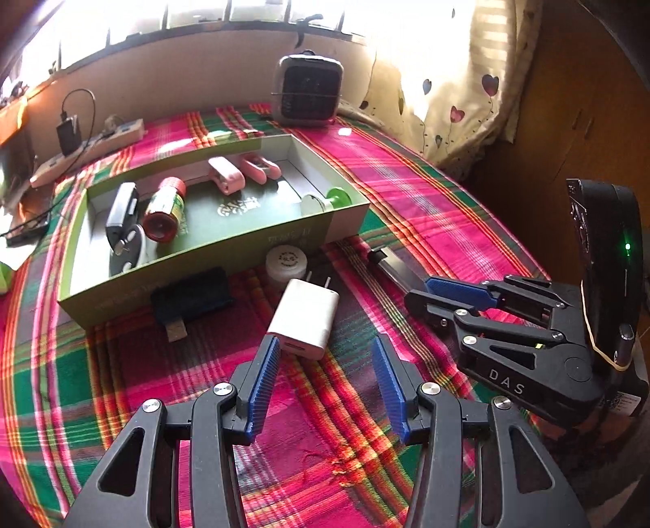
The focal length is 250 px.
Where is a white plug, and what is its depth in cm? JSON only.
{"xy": [303, 318], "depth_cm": 13.7}
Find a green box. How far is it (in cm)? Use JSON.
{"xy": [233, 237], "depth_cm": 14.2}
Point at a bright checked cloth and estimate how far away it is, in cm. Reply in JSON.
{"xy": [328, 462], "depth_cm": 10.5}
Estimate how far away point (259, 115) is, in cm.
40.7
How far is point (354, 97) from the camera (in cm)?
54.3
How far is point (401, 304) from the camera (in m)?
0.18
